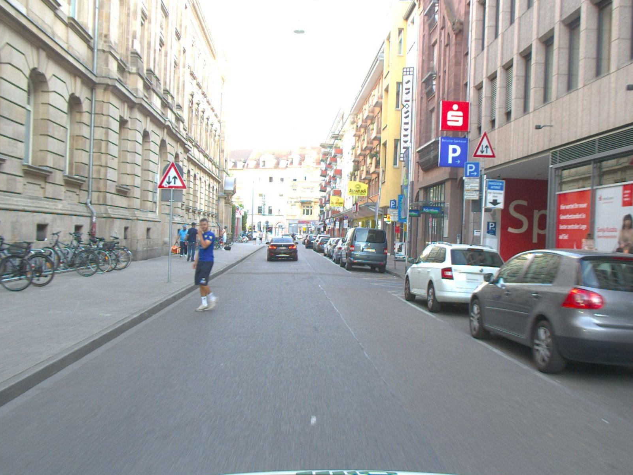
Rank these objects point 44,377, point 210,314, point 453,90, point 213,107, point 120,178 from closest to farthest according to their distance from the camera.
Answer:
point 44,377 < point 210,314 < point 120,178 < point 453,90 < point 213,107

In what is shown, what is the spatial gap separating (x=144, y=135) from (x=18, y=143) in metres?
12.8

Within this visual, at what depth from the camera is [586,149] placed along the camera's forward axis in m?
17.1

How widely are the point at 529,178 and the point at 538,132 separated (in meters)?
7.49

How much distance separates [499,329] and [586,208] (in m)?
8.91

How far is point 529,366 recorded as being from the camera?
8.01m

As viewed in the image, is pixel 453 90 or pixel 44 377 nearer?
pixel 44 377

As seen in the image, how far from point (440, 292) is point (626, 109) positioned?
20.3 feet

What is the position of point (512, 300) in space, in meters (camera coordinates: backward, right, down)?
(-8.94, 2.73, 0.84)

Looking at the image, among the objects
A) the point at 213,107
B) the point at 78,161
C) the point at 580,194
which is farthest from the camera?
the point at 213,107

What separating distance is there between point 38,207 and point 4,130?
271cm

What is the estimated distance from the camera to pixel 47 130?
64.8 feet

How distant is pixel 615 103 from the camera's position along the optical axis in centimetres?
1548

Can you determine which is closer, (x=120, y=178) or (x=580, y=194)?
(x=580, y=194)

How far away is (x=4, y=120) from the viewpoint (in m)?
16.6

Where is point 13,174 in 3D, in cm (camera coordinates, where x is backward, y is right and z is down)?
(-1737, -827, -164)

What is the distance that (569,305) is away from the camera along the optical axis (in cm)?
749

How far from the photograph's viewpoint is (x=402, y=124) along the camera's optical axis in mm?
40259

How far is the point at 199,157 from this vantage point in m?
54.4

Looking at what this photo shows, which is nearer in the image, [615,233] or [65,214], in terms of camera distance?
[615,233]

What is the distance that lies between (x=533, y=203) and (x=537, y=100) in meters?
7.70

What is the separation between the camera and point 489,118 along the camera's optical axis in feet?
83.9

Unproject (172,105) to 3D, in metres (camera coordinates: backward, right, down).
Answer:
(-35.67, -8.04, -7.04)
